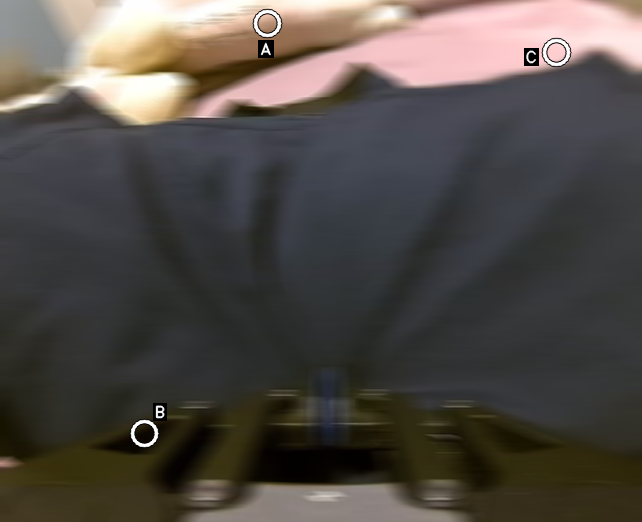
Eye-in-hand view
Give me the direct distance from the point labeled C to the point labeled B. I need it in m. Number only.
0.511
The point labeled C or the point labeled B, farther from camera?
point labeled C
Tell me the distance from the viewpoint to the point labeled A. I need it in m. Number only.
0.607
